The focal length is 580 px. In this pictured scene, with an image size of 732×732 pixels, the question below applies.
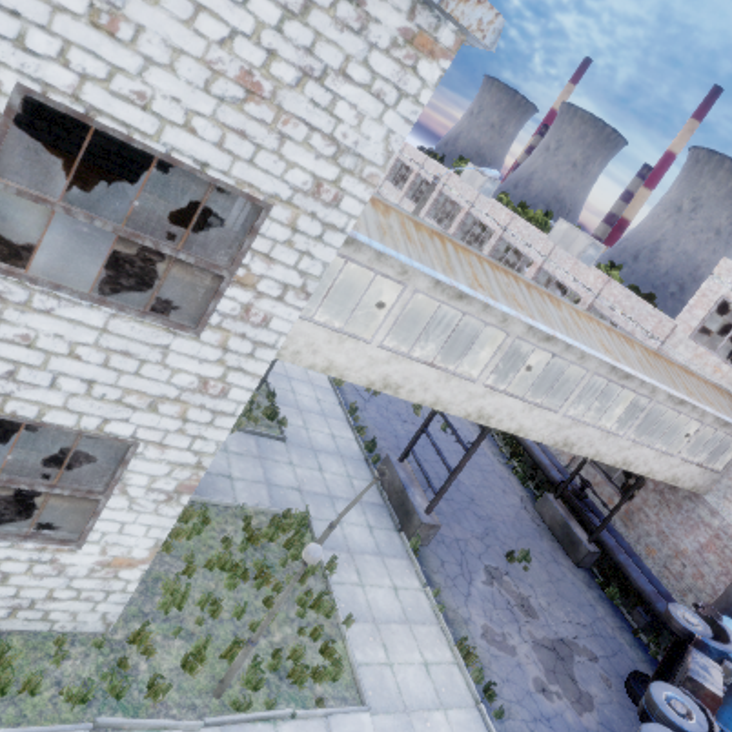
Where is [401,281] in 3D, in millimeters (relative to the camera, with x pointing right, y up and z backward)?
(771, 1791, -11839)

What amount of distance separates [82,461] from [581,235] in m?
31.1

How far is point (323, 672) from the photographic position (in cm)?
1209

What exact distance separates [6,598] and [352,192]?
314 inches

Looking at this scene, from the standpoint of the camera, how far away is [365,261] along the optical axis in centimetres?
1132

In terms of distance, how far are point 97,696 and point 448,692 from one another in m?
7.28

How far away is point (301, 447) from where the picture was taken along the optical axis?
18.6 metres

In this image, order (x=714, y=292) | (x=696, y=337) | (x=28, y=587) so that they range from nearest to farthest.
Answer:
(x=28, y=587) < (x=714, y=292) < (x=696, y=337)

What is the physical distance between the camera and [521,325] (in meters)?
13.6

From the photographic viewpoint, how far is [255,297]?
8.15 meters

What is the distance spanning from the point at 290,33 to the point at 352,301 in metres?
9.75

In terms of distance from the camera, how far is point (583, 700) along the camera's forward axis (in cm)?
1577

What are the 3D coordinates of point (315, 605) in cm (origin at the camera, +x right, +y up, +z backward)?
(-100, -510, -1354)

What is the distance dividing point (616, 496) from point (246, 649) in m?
18.6

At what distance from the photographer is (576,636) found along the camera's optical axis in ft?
58.4

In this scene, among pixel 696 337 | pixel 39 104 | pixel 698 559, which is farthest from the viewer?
pixel 696 337

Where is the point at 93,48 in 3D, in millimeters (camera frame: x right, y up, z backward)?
(-2781, 3299, -5965)

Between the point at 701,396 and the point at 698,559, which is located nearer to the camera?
the point at 701,396

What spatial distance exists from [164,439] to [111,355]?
1.62 meters

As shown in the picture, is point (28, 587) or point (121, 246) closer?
point (28, 587)

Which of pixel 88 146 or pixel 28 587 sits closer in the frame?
pixel 28 587

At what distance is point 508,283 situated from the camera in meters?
14.0

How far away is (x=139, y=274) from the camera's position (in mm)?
11403
